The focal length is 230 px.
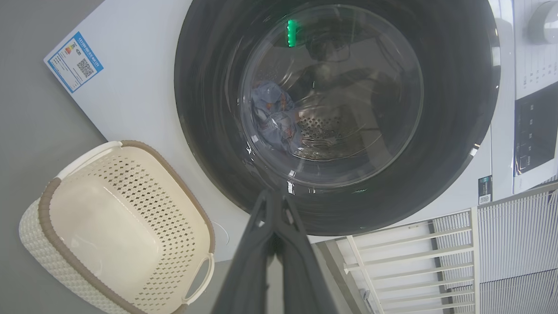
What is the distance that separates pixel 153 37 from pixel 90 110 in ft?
0.71

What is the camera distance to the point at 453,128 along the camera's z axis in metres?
0.33

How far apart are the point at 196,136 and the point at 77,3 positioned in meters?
0.30

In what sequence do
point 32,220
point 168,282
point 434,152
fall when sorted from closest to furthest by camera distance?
point 32,220
point 434,152
point 168,282

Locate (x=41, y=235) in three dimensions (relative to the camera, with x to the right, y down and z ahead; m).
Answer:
(-0.285, 0.093, 0.258)

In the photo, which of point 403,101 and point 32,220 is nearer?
point 32,220

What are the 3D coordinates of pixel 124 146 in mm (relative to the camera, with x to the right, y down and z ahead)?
(-267, -18, 395)

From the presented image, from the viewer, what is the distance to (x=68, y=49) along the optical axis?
16.09 inches

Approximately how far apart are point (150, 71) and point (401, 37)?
406 mm

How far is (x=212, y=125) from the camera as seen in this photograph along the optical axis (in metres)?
0.39

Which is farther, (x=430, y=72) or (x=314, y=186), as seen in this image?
(x=314, y=186)

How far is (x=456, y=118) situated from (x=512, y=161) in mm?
184

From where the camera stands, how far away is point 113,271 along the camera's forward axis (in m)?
0.42

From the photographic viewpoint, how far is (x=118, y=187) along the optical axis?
480 millimetres

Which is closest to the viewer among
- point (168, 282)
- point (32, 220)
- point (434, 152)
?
point (32, 220)

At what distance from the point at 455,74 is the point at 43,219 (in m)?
0.55

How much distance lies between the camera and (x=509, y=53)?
32.2 centimetres

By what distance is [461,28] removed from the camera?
0.916 feet

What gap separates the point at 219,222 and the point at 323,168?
0.922 feet

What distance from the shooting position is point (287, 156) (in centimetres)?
49.3

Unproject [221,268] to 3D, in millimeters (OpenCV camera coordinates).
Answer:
(-179, 344, 693)

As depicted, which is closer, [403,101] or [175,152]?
[403,101]

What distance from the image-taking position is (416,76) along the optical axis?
0.34 metres
